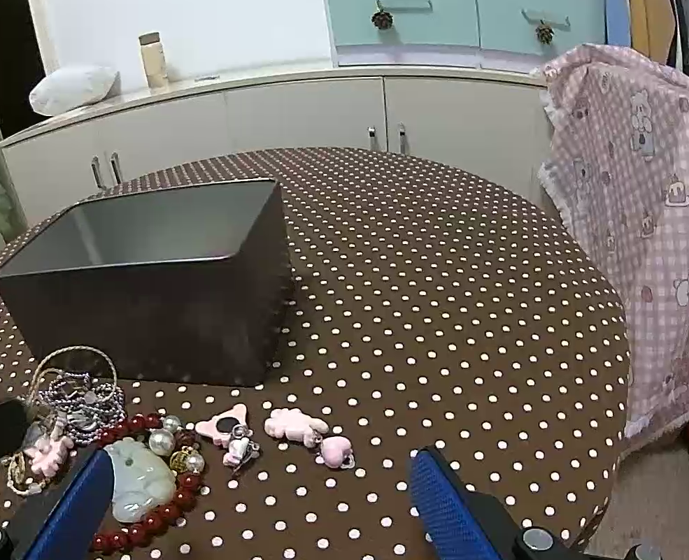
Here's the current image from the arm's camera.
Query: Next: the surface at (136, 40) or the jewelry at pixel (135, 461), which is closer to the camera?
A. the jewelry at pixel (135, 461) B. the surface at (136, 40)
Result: A.
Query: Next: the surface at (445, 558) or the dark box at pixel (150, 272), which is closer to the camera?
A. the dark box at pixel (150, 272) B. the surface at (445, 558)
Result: B.
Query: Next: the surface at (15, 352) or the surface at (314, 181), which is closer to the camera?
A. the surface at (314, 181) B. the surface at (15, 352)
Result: B.
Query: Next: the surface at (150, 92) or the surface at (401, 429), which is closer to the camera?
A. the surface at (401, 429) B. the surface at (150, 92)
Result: A.
